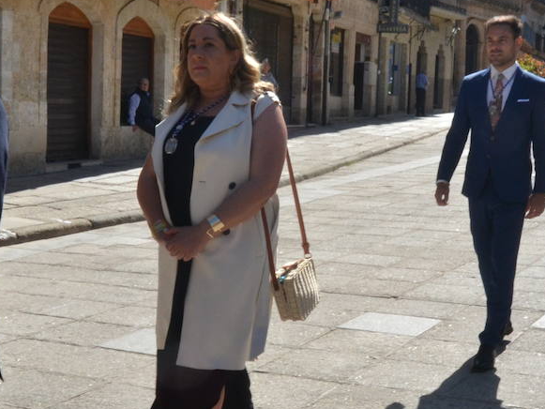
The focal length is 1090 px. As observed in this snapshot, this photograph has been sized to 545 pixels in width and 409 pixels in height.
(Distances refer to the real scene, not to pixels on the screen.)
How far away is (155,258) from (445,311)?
9.95 ft

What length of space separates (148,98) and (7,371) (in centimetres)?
1504

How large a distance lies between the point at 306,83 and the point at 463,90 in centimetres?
2395

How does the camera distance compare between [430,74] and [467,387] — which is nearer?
[467,387]

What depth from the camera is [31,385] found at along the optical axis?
209 inches

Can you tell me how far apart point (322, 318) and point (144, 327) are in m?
1.14

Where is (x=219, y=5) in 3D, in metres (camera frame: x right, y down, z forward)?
(-1.11, -4.19, 23.06)

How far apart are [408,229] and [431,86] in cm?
3485

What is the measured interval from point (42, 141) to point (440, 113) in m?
25.0

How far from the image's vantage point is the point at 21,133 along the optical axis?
16881 millimetres

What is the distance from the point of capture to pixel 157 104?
69.2 feet

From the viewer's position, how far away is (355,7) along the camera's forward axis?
111 ft

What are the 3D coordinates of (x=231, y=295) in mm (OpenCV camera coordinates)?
(-139, 306, 3646)

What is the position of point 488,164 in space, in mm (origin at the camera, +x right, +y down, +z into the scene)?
(1135, -209, 5789)

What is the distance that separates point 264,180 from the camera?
11.9 ft

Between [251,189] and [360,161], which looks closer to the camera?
[251,189]

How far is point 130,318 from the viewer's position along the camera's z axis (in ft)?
22.8

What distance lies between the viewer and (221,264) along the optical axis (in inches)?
144

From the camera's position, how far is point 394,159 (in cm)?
2094

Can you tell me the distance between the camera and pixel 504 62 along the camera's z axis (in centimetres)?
581

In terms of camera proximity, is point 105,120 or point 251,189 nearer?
point 251,189

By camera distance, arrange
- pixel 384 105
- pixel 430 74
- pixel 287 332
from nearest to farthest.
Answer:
pixel 287 332
pixel 384 105
pixel 430 74

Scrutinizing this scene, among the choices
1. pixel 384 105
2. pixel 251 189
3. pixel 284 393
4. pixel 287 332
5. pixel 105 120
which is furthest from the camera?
pixel 384 105
